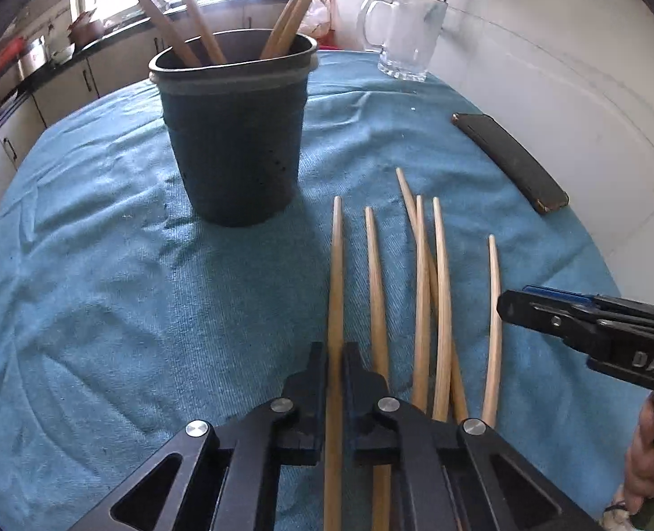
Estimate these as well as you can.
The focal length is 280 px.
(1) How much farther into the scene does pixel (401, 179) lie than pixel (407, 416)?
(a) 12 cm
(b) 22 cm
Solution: (a)
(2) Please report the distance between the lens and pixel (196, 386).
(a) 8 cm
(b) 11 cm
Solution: (b)
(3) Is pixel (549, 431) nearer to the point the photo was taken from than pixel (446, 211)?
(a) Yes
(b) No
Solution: (a)
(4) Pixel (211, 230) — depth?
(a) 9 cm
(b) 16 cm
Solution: (b)
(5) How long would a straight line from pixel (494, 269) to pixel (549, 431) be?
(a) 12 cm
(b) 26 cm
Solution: (a)
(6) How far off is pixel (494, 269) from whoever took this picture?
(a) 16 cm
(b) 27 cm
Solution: (a)
